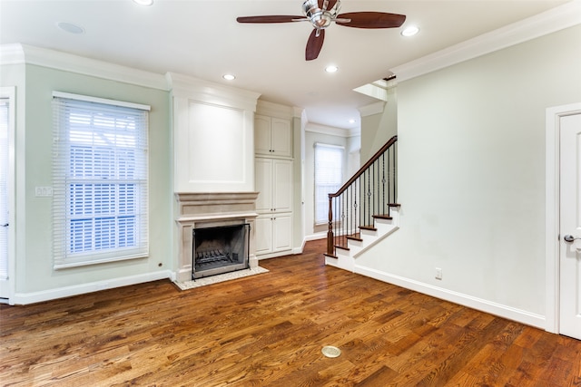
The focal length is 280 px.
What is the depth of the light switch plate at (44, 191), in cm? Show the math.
Edges: (34, 191), (52, 191)
Real size ≈ 20.6 cm
Size in pixels = 52 − 34 = 18 px
Depth = focal length × real size / size in pixels = 280 × 20.6 / 18 = 320.4 cm
